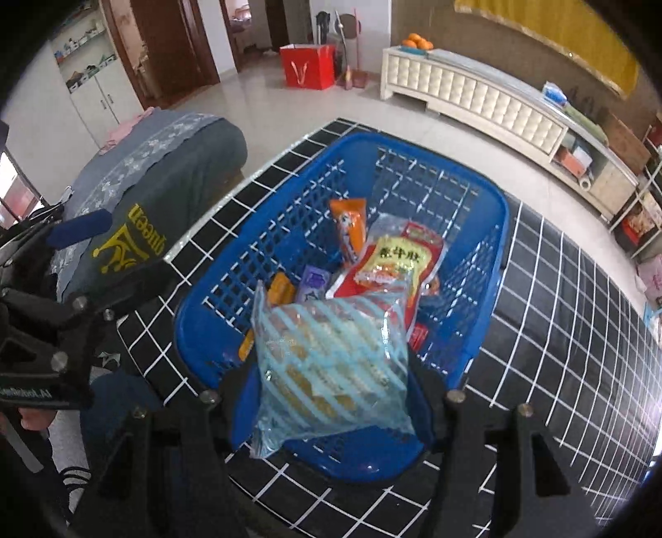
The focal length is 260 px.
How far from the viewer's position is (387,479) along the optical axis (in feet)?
0.334

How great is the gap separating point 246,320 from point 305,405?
0.138 meters

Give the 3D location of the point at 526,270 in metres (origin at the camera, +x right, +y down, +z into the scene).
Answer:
(0.281, -0.016, 0.287)

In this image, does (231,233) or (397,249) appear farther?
(231,233)

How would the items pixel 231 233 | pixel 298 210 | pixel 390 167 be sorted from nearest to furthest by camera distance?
pixel 298 210 < pixel 390 167 < pixel 231 233

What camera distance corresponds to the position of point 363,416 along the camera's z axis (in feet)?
0.308

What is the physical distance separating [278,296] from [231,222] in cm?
18.4

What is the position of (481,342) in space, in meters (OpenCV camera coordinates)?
(0.090, 0.037, 0.131)

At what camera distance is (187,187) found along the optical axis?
51.9 cm

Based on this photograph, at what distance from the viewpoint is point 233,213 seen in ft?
1.172

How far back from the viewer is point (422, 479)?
19.1 cm

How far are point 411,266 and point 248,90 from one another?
7.416ft

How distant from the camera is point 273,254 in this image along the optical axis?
0.715 feet

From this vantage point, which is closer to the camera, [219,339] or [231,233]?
[219,339]

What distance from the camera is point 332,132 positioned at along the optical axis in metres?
0.440

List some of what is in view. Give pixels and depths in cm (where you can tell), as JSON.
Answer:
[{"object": "blue-striped clear snack bag", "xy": [331, 364]}, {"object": "blue perforated plastic basket", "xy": [492, 199], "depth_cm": 18.8}, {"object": "red-and-yellow sachet", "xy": [393, 265], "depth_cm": 22.4}]

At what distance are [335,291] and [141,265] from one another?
0.513 feet

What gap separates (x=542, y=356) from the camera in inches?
9.16
